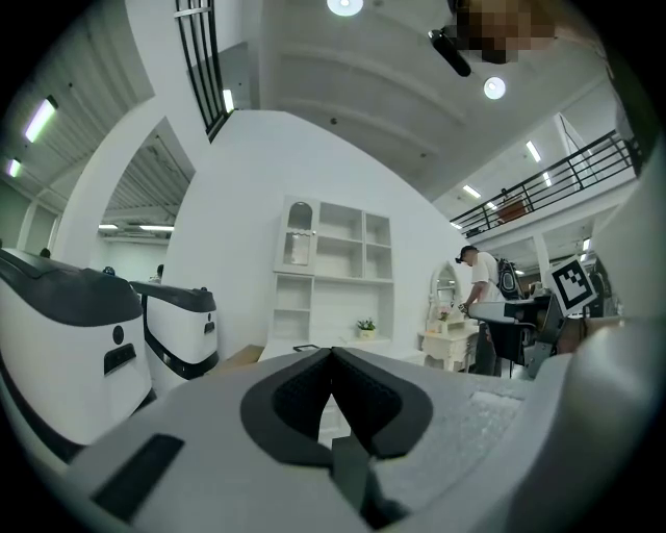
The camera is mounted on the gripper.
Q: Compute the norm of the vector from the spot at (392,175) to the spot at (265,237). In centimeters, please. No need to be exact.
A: 192 centimeters
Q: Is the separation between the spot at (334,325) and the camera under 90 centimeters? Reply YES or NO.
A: NO
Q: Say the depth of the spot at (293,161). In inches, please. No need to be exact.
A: 63 inches
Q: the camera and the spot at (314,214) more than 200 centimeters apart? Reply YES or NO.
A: NO
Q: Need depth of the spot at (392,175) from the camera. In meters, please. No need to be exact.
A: 1.99 meters
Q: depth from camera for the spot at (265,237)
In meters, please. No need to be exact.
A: 1.36 meters
